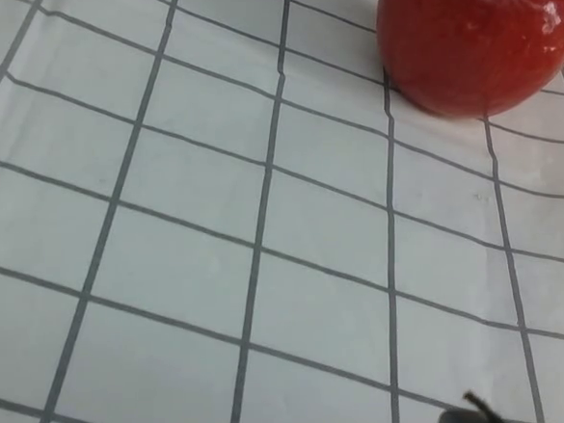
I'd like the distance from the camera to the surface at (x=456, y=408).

259 mm

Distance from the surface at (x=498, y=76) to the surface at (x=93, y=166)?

161 mm

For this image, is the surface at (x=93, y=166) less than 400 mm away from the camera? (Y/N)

Y

